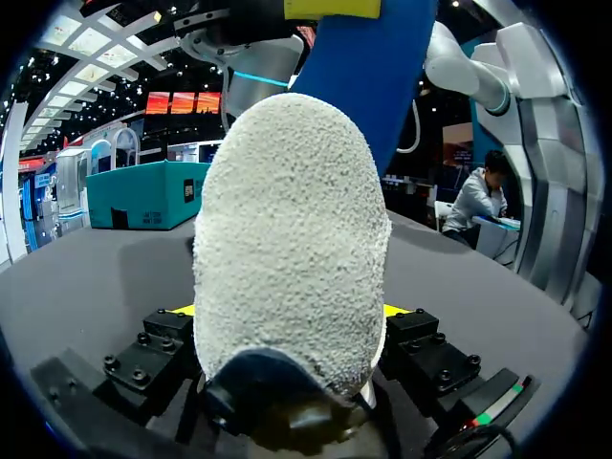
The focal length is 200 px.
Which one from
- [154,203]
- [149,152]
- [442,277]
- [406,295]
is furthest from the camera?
[149,152]

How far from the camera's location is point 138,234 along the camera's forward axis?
1.036ft

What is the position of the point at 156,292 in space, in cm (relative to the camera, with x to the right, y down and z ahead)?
(-14.3, 6.3, 15.9)

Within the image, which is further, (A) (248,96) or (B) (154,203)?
(B) (154,203)

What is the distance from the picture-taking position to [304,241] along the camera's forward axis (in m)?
0.052

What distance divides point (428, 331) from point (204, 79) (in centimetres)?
650.1

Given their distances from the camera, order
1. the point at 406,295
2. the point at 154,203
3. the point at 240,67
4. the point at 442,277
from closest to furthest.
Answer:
the point at 406,295
the point at 442,277
the point at 240,67
the point at 154,203

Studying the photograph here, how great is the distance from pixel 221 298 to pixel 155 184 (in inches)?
15.48

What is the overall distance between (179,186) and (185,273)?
0.872ft

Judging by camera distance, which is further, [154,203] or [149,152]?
[149,152]

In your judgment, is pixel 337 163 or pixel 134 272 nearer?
pixel 337 163

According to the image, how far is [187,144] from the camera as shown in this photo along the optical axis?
4769 millimetres

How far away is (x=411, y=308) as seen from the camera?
156mm

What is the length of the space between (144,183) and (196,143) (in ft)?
18.699

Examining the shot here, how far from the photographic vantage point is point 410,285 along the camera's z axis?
0.196 m

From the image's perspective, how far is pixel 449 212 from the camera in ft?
4.122

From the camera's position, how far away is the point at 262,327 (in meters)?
0.047

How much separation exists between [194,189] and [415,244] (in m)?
0.519

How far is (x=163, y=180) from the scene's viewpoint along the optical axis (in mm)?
323

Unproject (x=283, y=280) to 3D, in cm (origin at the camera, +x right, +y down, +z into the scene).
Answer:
(-0.4, 1.3, 5.0)

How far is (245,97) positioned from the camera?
26.8 centimetres

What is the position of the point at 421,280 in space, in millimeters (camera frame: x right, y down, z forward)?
(145, 62, 204)

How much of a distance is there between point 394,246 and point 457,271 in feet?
0.404
